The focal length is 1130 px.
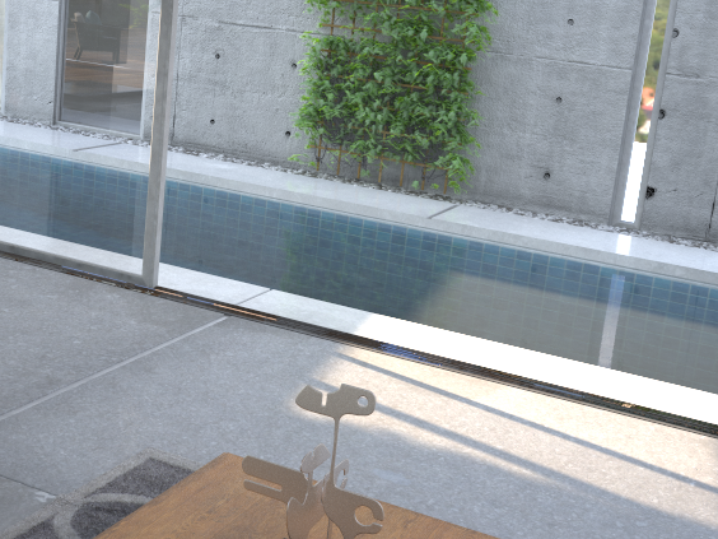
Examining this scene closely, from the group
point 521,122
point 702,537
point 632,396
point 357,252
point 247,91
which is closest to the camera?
point 702,537

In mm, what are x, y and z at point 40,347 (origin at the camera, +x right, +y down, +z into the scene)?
(-1460, 357, 5099)

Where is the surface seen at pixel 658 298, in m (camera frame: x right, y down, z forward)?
(1.93, 0.18, 7.50)

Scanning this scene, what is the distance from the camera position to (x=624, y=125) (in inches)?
359

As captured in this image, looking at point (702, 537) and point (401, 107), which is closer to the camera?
point (702, 537)

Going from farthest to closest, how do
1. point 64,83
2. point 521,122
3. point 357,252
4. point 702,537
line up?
1. point 521,122
2. point 357,252
3. point 64,83
4. point 702,537

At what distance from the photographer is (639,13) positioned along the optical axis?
888 centimetres

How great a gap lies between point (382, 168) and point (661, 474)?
564cm

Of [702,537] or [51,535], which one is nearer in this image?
[51,535]

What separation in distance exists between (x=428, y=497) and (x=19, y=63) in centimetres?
366

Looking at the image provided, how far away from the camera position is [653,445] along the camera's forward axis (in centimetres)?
486

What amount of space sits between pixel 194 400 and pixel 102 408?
396 mm

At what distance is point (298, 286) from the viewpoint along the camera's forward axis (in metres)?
6.81

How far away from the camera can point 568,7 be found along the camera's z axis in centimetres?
908

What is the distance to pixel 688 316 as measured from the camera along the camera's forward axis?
7.15 m

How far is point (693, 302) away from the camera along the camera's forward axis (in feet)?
24.6

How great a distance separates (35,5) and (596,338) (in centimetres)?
366

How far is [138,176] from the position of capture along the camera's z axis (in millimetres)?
6091

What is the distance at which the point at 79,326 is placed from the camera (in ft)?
17.8

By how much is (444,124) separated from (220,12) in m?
2.47

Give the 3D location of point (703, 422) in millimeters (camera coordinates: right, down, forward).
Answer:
(1511, 669, 5160)

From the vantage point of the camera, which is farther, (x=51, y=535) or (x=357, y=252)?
(x=357, y=252)

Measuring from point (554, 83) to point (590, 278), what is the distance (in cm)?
212
